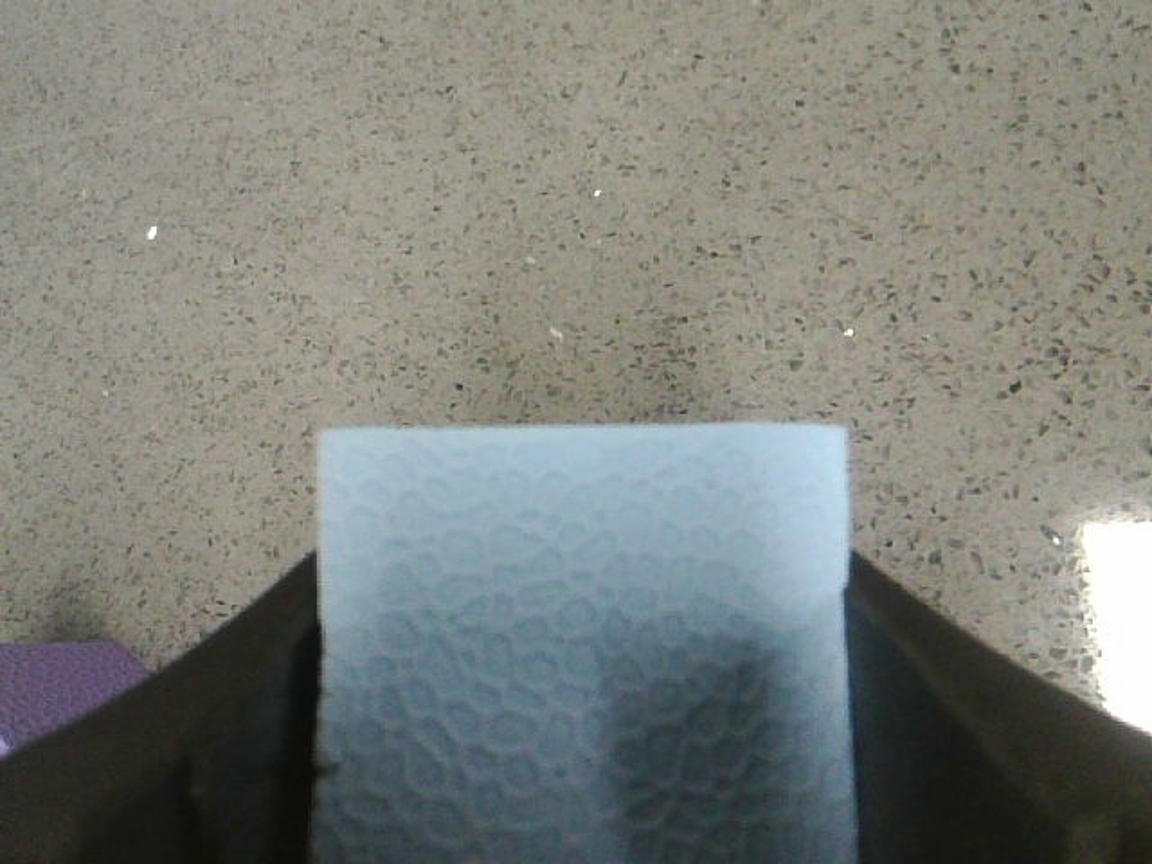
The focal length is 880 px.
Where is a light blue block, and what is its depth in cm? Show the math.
Pixel: (582, 620)
Endpoints: (324, 644), (843, 644)
Size in the image = 843 - 324 = 519 px
Actual size ≈ 5.4 cm
Depth = focal length × actual size / size in the image = 880 × 5.4 / 519 = 9.2 cm
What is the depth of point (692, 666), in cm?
9.0
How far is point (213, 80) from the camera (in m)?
0.32
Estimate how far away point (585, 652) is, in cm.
9.0
